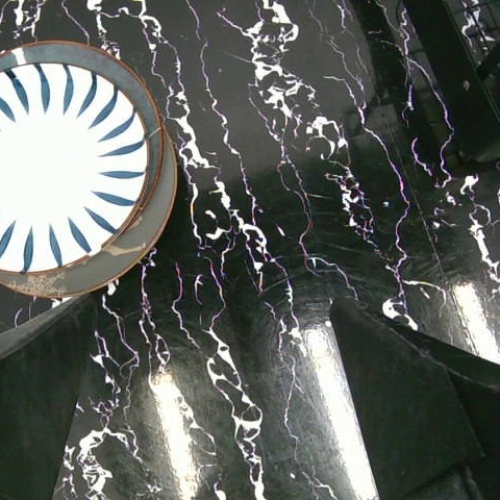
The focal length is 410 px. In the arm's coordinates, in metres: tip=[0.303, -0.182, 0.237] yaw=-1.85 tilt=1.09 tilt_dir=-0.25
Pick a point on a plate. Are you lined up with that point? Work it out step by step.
Plate: at (29, 195)
Going straight down, the gripper lands at: (234, 330)
Gap right in the image: about -0.181 m
Gap up in the image: about 0.115 m
Image right, in the arm's axes = (cos(yaw), sin(yaw)) = (cos(-1.85), sin(-1.85)) = (-0.276, -0.961)
Image up, in the arm's axes = (-sin(yaw), cos(yaw)) = (0.961, -0.276)
Move = gap right * image right + gap up * image up = -0.181 * (-0.276, -0.961) + 0.115 * (0.961, -0.276) = (0.160, 0.142) m
New position = tip + move = (0.303, -0.182) + (0.160, 0.142) = (0.463, -0.040) m
Distance to move = sqrt(0.160^2 + 0.142^2) = 0.214 m
Lined up (within 0.02 m)? 0.214 >= 0.02, so no
